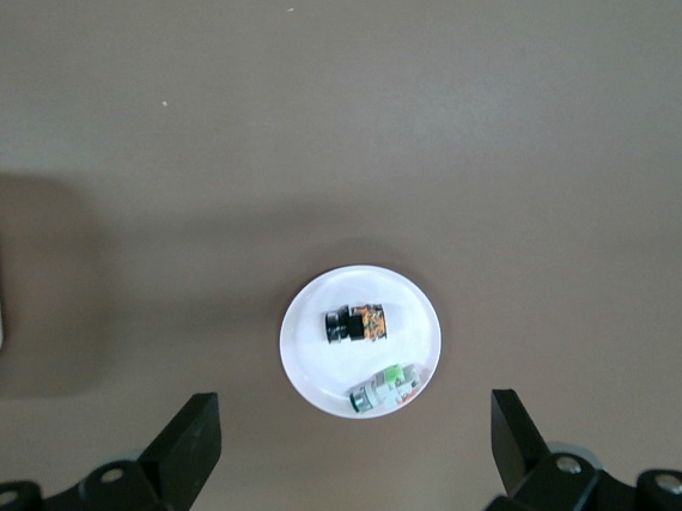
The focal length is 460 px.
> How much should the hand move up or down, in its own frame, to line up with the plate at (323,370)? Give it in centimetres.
down by 14.9
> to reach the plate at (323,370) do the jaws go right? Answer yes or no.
No.
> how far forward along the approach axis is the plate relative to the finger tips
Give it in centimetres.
37.1
